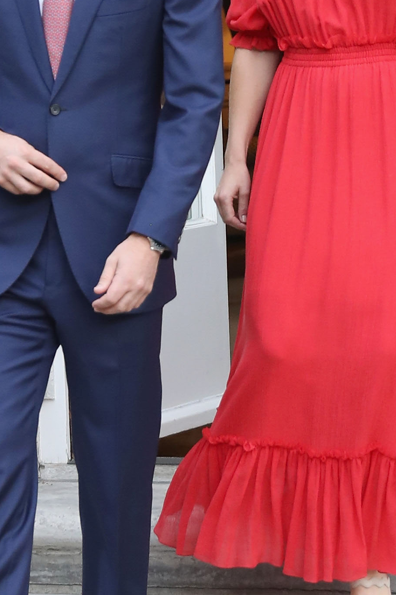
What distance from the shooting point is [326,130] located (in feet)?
21.9

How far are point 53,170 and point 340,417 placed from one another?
1.26 m

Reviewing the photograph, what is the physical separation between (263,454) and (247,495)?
0.09m

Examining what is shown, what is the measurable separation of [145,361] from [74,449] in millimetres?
1094

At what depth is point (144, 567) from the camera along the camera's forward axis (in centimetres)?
600

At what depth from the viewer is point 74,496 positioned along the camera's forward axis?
7830 mm

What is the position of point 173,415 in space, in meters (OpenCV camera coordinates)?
(-0.07, 0.32, 8.69)

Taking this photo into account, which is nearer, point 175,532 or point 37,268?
point 37,268

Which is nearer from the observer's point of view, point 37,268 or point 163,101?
point 37,268

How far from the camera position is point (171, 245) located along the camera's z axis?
18.5ft

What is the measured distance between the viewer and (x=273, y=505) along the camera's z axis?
260 inches

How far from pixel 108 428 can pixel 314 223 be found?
3.32 feet

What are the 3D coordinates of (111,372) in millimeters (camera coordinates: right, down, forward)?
(-155, 135, 5771)

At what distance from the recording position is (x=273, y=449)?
668cm

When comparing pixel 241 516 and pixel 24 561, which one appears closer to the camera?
pixel 24 561

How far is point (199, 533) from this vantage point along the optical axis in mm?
6763

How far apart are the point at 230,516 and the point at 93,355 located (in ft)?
3.18

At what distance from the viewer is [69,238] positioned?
5.63m

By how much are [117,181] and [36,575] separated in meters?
2.10

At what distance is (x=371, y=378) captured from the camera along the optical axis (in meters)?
6.58

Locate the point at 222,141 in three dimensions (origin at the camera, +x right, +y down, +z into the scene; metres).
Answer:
(0.08, -0.49, 10.09)
